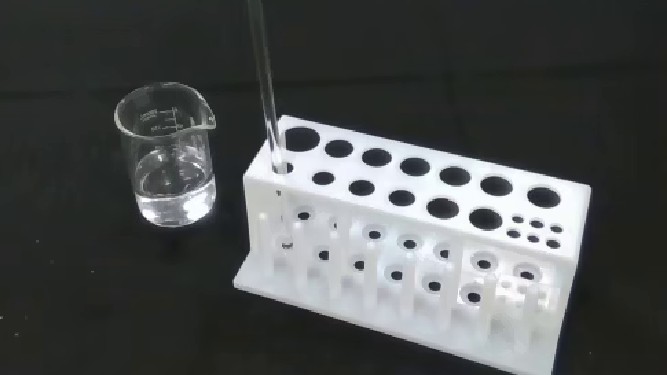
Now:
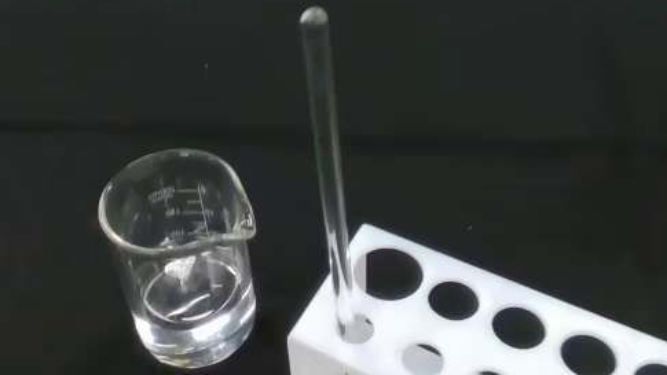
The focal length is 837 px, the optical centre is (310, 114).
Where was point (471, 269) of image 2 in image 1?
[348, 132]
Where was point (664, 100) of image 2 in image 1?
[477, 43]
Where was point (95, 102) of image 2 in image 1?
[77, 75]
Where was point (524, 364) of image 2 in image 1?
[380, 174]
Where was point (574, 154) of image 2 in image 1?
[418, 81]
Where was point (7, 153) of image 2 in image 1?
[19, 113]
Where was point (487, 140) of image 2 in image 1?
[360, 77]
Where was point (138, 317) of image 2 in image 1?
[141, 194]
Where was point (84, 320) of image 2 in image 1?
[100, 208]
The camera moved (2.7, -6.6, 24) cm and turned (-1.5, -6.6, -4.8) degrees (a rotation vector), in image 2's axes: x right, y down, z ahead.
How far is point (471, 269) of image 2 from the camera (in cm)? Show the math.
Same point in image 1: (348, 132)
Lens distortion: small
Without the rotation = (348, 132) rotated by (1.5, 6.6, 4.8) degrees = (445, 117)
Parallax in y = 117 - 269 = -152 px
Pixels from centre = 117 - 114 = 3 px
Depth = (focal length * move down - pixels from centre * move ahead) / parallax = (837 * (-6.6) - 3 * 24) / (-152) = (-5524.2 - 72) / (-152) = -5596.2 / (-152) = 36.8 cm
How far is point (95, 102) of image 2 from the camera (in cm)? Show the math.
Same point in image 1: (77, 75)
Lens distortion: small
Without the rotation = (77, 75) rotated by (1.5, 6.6, 4.8) degrees = (183, 39)
Parallax in x = 183 - 95 = 88 px
Pixels from centre = 183 - 310 = -127 px
Depth = (focal length * move right - pixels from centre * move ahead) / parallax = (837 * 2.7 - (-127) * 24) / 88 = (2259.9 - (-3048)) / 88 = 5307.9 / 88 = 60.3 cm
